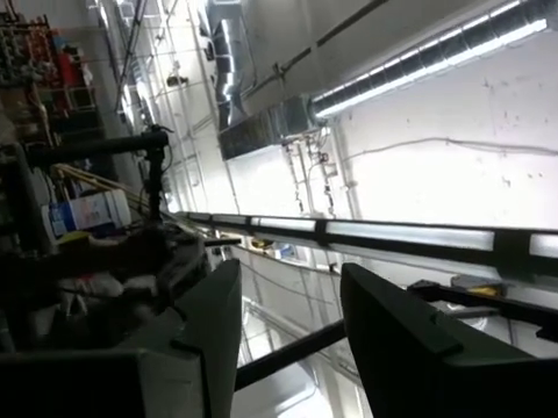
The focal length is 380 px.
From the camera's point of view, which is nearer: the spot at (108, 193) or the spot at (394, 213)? The spot at (108, 193) is closer.
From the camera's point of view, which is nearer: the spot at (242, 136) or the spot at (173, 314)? The spot at (173, 314) is closer.
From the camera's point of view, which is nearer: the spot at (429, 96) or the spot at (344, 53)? The spot at (429, 96) is closer.
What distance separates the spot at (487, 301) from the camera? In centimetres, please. 86 cm.
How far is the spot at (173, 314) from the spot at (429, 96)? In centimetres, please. The distance is about 184 cm.
